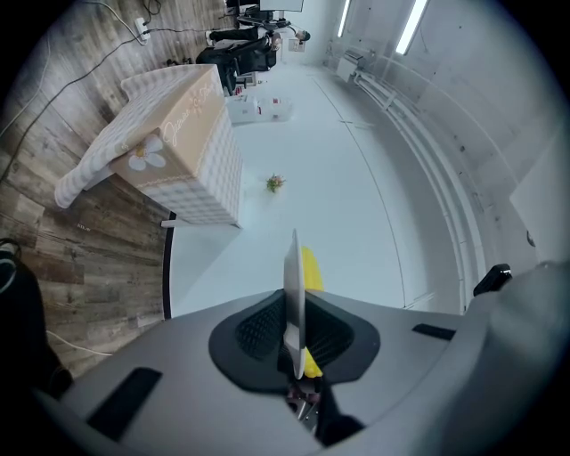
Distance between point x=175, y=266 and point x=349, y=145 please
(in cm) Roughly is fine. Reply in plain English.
Between point x=175, y=266 and point x=349, y=145, the distance is 213 cm.
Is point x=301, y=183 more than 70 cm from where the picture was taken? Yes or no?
Yes.
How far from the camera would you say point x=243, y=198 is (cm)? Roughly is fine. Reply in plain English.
Point x=243, y=198 sits 109 cm from the camera.
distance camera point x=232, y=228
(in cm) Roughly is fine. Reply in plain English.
In this image, the depth of point x=232, y=228 is roughly 100 cm.
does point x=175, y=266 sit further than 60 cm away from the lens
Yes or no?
Yes.
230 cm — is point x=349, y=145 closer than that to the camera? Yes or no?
Yes.
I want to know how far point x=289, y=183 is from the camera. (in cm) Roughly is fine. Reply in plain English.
Relative to the camera, point x=289, y=183 sits at a depth of 115 cm.
